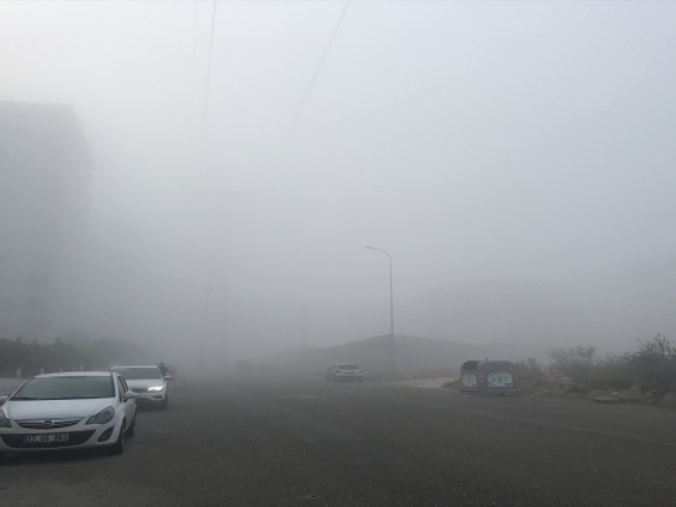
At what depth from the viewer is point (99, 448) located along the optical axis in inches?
407

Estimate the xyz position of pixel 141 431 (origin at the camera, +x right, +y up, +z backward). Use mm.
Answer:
(-4292, -3900, -14062)

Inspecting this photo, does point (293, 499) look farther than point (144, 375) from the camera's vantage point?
No

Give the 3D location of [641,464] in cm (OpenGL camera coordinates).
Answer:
(441, -306, -916)

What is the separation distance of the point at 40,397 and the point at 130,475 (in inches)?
125

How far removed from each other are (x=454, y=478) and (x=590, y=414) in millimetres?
11811

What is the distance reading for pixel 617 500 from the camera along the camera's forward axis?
22.2 ft

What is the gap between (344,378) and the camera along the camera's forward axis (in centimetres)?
4966

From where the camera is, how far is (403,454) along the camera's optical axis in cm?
1016

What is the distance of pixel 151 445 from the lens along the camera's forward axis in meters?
11.6

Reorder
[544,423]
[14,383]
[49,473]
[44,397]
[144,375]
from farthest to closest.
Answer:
[14,383] → [144,375] → [544,423] → [44,397] → [49,473]

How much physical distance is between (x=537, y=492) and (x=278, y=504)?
294 centimetres

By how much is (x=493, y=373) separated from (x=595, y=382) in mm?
4619

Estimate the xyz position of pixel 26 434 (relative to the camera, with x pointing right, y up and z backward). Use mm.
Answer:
(-4589, -2666, -9506)

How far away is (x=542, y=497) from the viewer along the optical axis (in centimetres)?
691

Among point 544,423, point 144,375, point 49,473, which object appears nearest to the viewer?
point 49,473

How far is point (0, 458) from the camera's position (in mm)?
9729

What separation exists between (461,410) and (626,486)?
12125 millimetres

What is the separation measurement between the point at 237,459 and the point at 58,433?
2.67 metres

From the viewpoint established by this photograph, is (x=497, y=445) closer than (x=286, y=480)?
No

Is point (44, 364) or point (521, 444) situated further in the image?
point (44, 364)

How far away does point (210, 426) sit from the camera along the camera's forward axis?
1504 centimetres

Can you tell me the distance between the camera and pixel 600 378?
3080 cm
